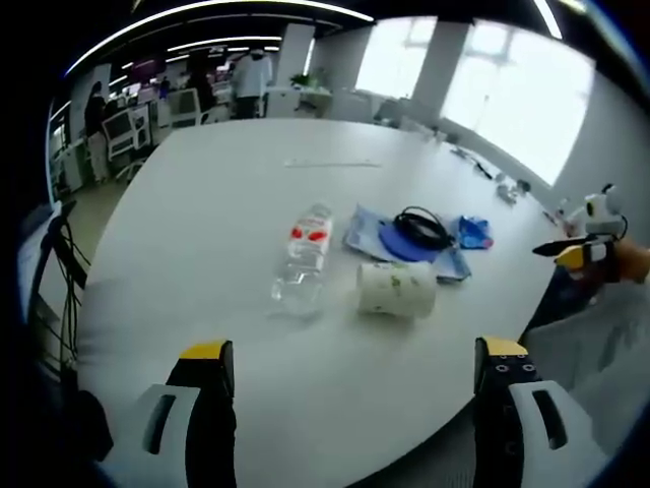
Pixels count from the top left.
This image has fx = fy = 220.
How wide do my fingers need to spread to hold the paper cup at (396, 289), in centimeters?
6
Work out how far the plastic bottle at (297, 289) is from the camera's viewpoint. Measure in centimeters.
22
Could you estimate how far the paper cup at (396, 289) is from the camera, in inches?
9
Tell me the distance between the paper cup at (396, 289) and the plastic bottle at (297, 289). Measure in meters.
0.10
